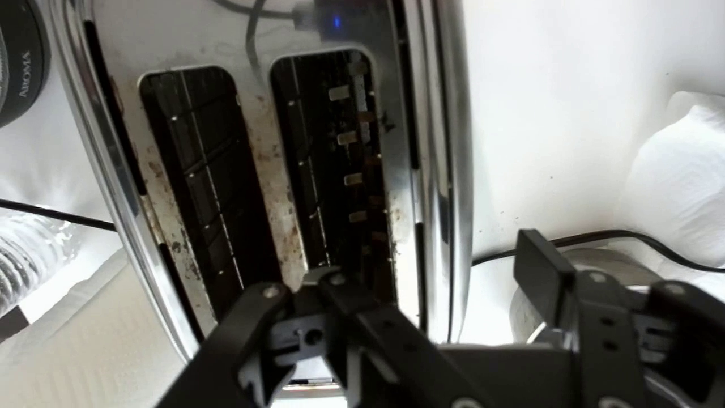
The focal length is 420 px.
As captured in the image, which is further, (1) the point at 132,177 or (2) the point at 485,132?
(2) the point at 485,132

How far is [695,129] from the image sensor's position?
0.973ft

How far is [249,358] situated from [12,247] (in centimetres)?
36.1

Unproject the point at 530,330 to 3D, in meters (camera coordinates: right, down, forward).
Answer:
(0.128, 0.097, 0.323)

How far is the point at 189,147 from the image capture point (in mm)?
166

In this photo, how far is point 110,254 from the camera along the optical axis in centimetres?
40.1

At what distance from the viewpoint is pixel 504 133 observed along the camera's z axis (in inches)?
12.96

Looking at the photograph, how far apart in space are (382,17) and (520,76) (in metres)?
0.21

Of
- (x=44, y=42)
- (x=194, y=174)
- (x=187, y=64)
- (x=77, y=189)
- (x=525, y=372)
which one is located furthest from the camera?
(x=77, y=189)

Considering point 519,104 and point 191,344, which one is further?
point 519,104

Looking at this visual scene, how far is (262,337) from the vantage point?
0.10 meters

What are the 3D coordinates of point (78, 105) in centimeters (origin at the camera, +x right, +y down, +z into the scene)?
(-10.2, -3.6, 14.8)

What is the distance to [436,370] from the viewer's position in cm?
7.8

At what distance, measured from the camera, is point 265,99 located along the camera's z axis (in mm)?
142

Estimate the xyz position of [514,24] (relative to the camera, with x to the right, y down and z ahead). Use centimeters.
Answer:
(10.6, -12.9, 29.6)

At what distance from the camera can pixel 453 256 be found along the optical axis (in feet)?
0.54

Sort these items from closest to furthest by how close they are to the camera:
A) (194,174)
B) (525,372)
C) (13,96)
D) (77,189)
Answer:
(525,372) < (194,174) < (13,96) < (77,189)

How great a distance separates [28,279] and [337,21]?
1.170 ft

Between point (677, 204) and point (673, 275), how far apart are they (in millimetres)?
70

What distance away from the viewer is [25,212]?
386 mm

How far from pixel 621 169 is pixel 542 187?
6.1cm

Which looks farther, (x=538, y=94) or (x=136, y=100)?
(x=538, y=94)

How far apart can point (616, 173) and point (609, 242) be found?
6.3cm
